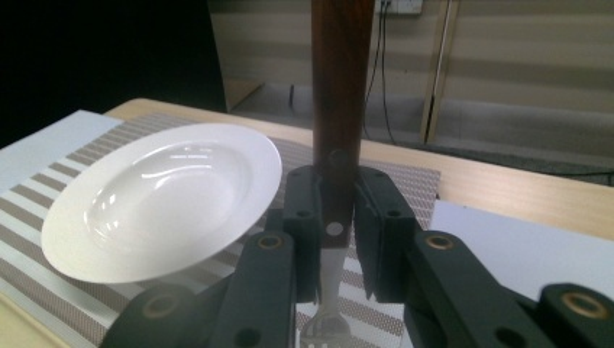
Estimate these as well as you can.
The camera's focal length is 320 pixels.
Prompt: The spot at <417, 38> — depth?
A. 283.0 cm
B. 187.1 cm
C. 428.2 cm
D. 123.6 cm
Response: D

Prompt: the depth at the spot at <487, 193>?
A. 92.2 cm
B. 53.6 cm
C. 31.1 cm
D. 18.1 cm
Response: C

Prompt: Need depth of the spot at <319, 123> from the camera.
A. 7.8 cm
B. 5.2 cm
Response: A

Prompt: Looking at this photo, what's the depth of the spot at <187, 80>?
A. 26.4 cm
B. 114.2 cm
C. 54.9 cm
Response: B

